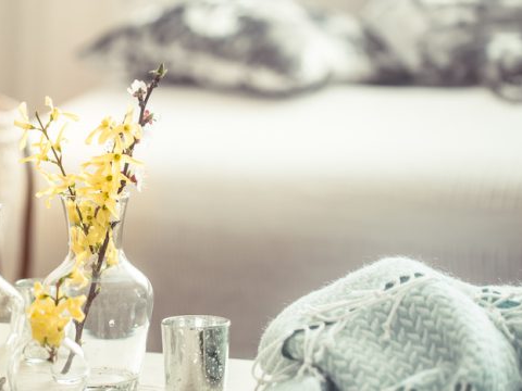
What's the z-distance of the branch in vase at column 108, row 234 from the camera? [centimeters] about 149.4 cm
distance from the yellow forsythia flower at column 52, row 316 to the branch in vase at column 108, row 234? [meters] about 0.127 m
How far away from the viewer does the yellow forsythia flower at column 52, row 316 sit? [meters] about 1.394 m
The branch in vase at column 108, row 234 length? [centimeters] about 28.8 cm
